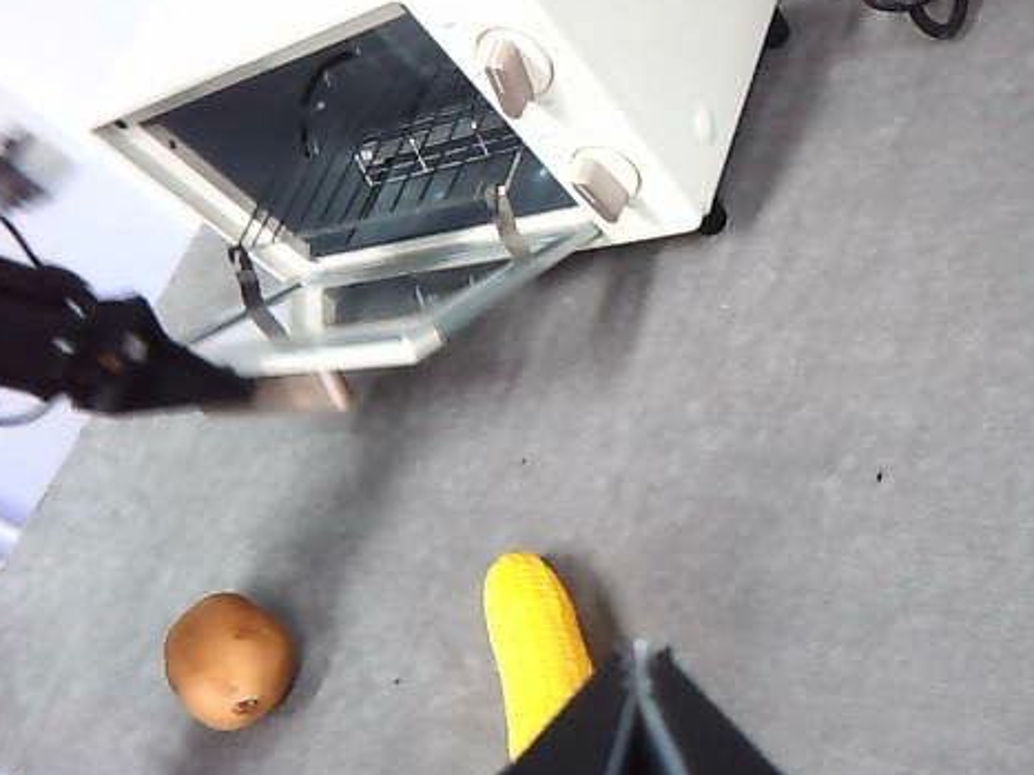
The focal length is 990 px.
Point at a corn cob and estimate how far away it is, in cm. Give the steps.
Position in the image: (534, 641)
Endpoints: (491, 659), (587, 643)
Size in the image = sqrt((587 - 491)^2 + (659 - 643)^2) = 97 px
Real size ≈ 4.7 cm
Depth = focal length * real size / size in the image = 990 * 4.7 / 97 = 48.0 cm
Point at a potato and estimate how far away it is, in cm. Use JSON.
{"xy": [229, 658], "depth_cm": 54.1}
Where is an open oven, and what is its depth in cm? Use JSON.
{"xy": [585, 60], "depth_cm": 45.0}
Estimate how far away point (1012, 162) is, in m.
0.477
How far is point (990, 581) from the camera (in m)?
0.386
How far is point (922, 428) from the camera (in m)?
0.434
